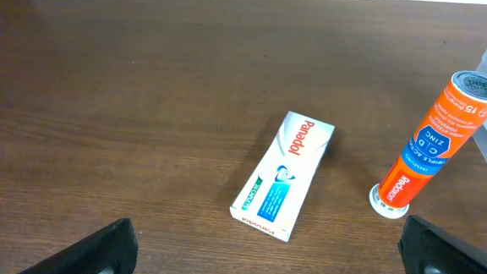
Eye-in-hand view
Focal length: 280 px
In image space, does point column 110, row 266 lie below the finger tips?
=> Yes.
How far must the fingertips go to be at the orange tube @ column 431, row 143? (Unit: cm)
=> About 13.2 cm.
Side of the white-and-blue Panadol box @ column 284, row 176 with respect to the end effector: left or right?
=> Right for the white-and-blue Panadol box @ column 284, row 176.
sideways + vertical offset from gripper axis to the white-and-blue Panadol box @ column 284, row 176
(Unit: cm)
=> Move 1.2 cm right and 6.1 cm down.
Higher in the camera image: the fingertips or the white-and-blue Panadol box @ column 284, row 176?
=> In the camera image, the white-and-blue Panadol box @ column 284, row 176 appears higher than the fingertips.
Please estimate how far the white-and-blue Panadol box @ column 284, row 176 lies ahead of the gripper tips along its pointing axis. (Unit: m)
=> Around 0.122 m forward.
